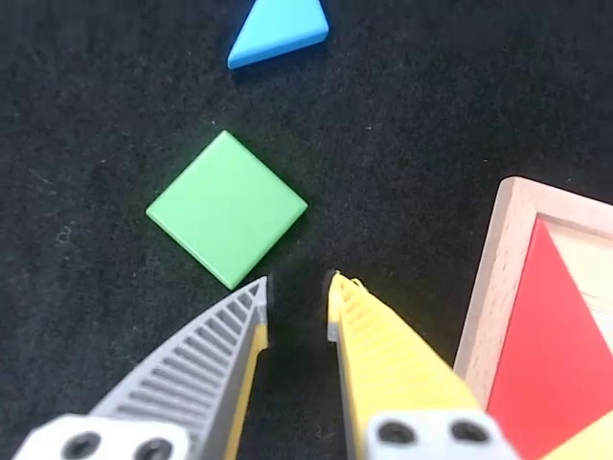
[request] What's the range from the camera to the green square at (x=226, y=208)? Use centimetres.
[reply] I'd estimate 13.0 centimetres.
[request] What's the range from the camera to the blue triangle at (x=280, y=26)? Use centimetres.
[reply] I'd estimate 13.8 centimetres.
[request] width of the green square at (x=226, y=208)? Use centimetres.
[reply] Close to 3.5 centimetres.
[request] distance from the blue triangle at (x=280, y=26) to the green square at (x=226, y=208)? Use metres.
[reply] Looks like 0.060 metres.
